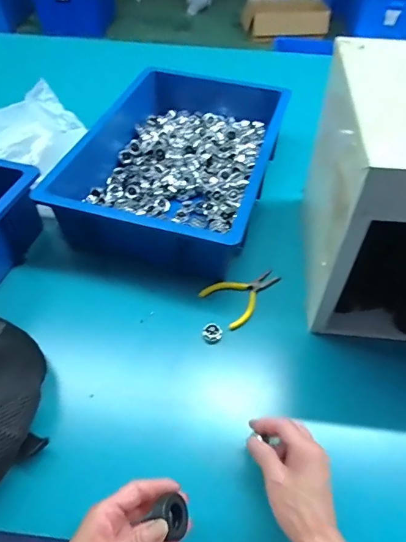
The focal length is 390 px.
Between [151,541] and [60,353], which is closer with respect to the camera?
[151,541]

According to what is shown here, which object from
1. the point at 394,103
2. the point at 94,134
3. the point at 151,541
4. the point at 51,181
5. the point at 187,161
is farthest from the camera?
the point at 187,161

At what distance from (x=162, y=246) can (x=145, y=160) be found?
25.3 centimetres

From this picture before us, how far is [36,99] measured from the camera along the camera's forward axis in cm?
87.3

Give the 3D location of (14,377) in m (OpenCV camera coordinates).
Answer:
(-0.216, 0.123, 0.451)

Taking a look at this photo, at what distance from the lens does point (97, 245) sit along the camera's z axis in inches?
24.19

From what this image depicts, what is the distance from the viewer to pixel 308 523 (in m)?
0.335

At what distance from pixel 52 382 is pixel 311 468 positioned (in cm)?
34.0

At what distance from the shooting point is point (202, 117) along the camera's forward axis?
837 mm

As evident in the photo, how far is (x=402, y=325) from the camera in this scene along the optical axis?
557mm

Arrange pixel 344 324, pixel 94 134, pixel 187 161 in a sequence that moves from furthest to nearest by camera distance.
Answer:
pixel 187 161 → pixel 94 134 → pixel 344 324

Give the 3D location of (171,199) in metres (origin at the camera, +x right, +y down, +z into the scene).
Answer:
(-0.057, -0.130, 0.704)

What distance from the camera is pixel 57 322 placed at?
582 mm

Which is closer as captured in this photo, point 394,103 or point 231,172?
point 394,103

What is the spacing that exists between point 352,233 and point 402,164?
3.29 inches

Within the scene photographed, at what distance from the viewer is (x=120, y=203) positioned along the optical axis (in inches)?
26.86

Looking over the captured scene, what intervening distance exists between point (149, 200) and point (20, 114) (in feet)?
1.321

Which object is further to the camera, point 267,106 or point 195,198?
point 267,106

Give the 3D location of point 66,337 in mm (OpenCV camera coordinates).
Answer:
(-200, 97, 572)

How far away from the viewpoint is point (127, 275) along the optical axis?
1.976ft

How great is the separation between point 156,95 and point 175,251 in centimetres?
42.6

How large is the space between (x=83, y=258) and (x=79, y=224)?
0.173ft

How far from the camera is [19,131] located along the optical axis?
2.712 ft
